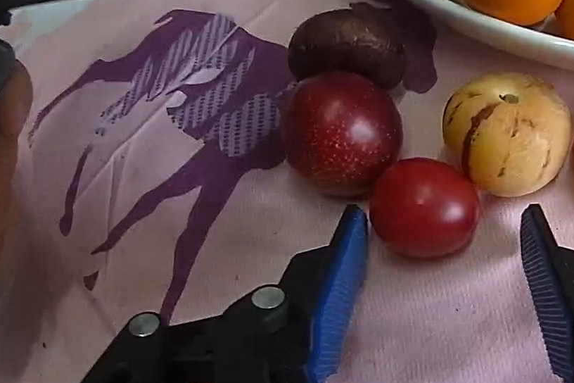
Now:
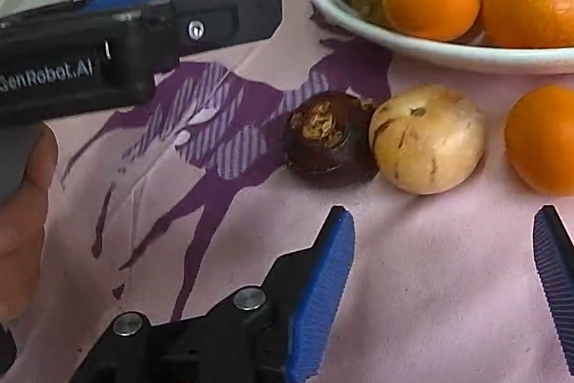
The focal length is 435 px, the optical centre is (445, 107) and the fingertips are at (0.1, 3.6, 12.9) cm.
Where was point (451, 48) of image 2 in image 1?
[528, 34]
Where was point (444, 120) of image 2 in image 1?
[546, 112]
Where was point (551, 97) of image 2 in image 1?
out of view
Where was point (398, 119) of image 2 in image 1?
[499, 104]
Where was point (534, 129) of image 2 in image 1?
out of view
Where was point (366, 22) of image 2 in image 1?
out of view
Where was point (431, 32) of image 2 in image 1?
[508, 12]
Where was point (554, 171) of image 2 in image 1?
out of view
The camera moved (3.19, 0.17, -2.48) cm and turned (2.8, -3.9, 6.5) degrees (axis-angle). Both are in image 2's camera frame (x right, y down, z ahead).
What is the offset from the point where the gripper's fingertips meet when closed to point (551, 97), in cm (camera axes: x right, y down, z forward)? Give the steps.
Same point in image 1: out of view, so can't triangulate
Depth by eye ≈ 14.4 cm
Right of the camera = (x - centre x) × depth / focal length = (551 - 445) × 14.4 / 435 = 3.5 cm
Down from the camera = (y - centre y) × depth / focal length = (97 - 107) × 14.4 / 435 = -0.3 cm
From the fingertips = (right, down, depth) - fingertips = (3.5, -0.3, 14.4) - (0.1, 3.6, 12.9) = (3.4, -3.9, 1.5) cm
Between the fingers? no
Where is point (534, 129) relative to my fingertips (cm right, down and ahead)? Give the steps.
Same point in image 1: out of view, so can't triangulate
Depth by eye ≈ 14.0 cm
Right of the camera = (x - centre x) × depth / focal length = (534 - 445) × 14.0 / 435 = 2.9 cm
Down from the camera = (y - centre y) × depth / focal length = (129 - 107) × 14.0 / 435 = 0.7 cm
From the fingertips = (right, down, depth) - fingertips = (2.9, 0.7, 14.0) - (0.1, 3.6, 12.9) = (2.8, -2.9, 1.1) cm
Between the fingers? no
